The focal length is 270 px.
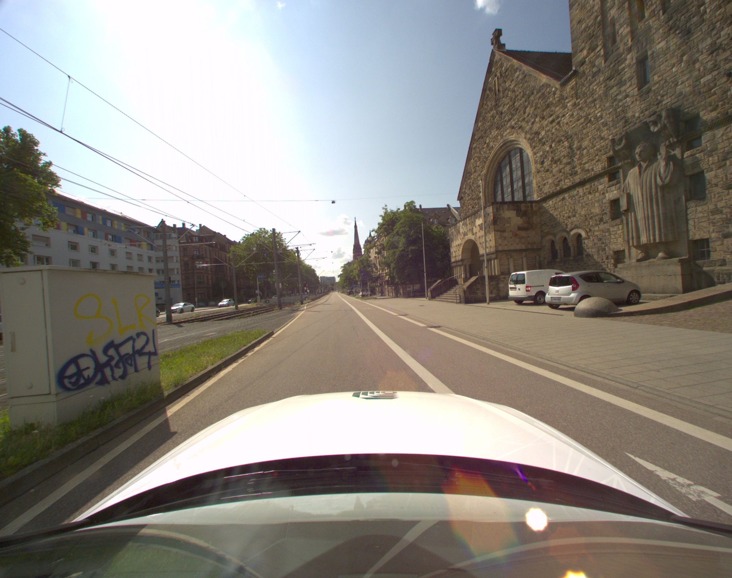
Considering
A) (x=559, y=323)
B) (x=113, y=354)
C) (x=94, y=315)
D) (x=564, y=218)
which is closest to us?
(x=94, y=315)

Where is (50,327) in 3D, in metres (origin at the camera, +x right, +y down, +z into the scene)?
(-3.61, 0.45, 3.08)

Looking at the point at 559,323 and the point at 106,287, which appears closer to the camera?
the point at 106,287

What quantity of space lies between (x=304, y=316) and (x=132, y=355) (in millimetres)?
12881

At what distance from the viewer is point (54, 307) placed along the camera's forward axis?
10.1 ft

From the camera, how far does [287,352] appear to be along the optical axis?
23.1ft

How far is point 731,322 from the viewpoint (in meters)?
6.84

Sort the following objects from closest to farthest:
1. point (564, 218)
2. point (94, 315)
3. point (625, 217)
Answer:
point (94, 315), point (625, 217), point (564, 218)

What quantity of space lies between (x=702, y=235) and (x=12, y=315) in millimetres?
19382

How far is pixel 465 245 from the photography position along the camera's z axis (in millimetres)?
23762

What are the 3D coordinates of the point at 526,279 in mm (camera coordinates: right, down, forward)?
(8142, -392, 14345)

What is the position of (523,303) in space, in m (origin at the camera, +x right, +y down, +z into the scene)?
(8.63, 0.91, 15.56)

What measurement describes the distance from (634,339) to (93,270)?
9.95 meters

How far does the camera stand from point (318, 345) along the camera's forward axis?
790cm

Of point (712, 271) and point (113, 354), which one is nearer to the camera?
point (113, 354)

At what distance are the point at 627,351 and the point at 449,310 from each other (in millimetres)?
10377

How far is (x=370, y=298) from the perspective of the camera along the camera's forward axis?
131 feet

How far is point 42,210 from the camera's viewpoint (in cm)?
2476

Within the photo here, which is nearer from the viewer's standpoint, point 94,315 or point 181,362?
point 94,315

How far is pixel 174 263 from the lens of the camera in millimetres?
64571

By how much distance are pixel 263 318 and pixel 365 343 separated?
10.7 meters

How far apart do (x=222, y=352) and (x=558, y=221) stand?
20518 millimetres

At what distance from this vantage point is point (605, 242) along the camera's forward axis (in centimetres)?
1506
